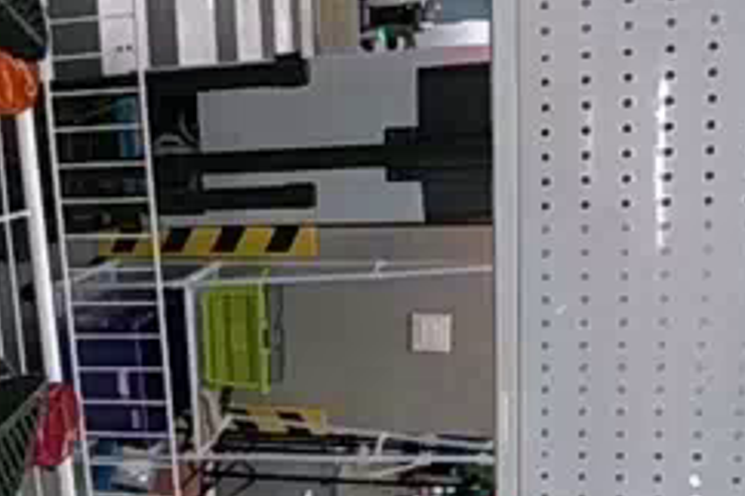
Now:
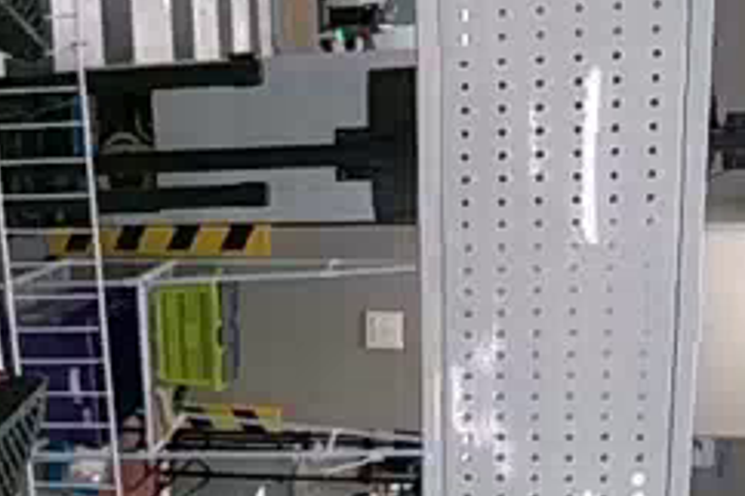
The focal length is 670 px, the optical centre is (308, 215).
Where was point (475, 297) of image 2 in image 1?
[554, 304]
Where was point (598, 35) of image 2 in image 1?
[693, 24]
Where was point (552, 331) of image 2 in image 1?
[640, 340]
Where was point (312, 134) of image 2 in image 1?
[360, 133]
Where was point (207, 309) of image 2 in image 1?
[253, 311]
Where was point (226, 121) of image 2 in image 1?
[270, 122]
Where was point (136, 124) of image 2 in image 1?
[181, 126]
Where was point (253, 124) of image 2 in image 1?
[298, 125]
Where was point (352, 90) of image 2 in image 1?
[401, 89]
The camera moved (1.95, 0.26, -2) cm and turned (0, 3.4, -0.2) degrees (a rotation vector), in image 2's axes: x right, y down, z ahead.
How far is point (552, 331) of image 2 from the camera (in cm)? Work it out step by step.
In image 1: (640, 340)
Lens distortion: small
Without the rotation = (640, 340) rotated by (0, -3.4, 0.2) degrees = (591, 338)
Shift in x = 591 - 552 = 39 px
Pixels from centre = 591 - 308 = 283 px
Depth = (focal length * move right - pixels from centre * move ahead) / shift = (670 * 1.95 - 283 * (-2)) / 39 = (1306.5 - (-566)) / 39 = 1872.5 / 39 = 48.0 cm
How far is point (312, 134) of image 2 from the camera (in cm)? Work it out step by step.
In image 1: (360, 133)
Lens distortion: small
Without the rotation = (360, 133) rotated by (0, -3.4, 0.2) degrees = (320, 133)
Shift in x = 320 - 312 = 8 px, too small to triangulate
Estimated depth ≈ 220.6 cm
